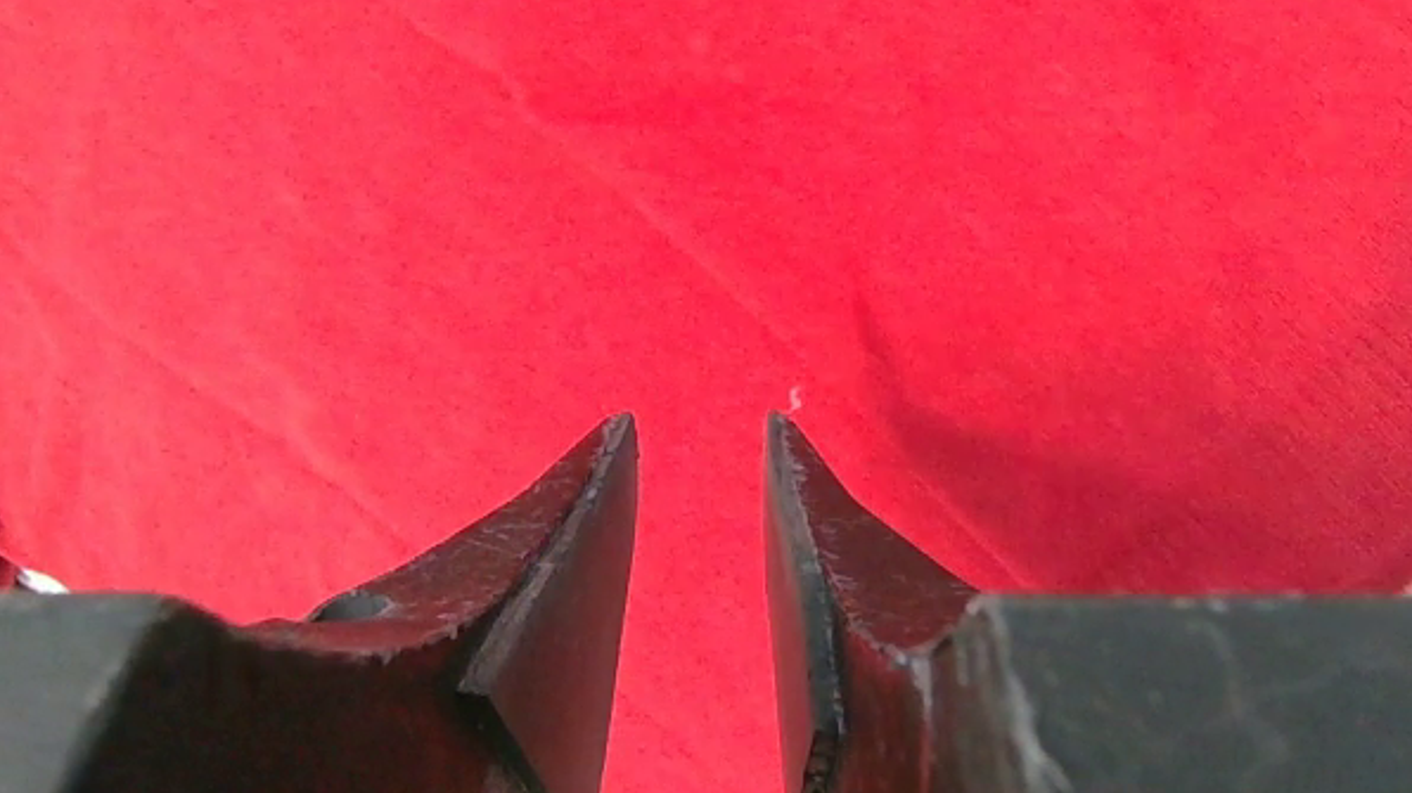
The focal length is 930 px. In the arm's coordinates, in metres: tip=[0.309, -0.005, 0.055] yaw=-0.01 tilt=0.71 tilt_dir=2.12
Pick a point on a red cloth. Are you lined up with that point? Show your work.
Red cloth: pixel (991, 114)
Spot straight below the gripper: (798, 357)
Offset right in the image ≈ 0.035 m
Offset up in the image ≈ 0.048 m
Image right, in the arm's axes = (cos(yaw), sin(yaw)) = (cos(-0.01), sin(-0.01)) = (1.000, -0.010)
Image up, in the arm's axes = (-sin(yaw), cos(yaw)) = (0.010, 1.000)
Move = offset right × image right + offset up × image up = 0.035 × (1.000, -0.010) + 0.048 × (0.010, 1.000) = (0.035, 0.048) m
Target = tip + move = (0.309, -0.005) + (0.035, 0.048) = (0.344, 0.043) m
Length of the move = √(0.035² + 0.048²) = 0.059 m
Lined up (within 0.02 m)? 0.059 ≥ 0.02, so no
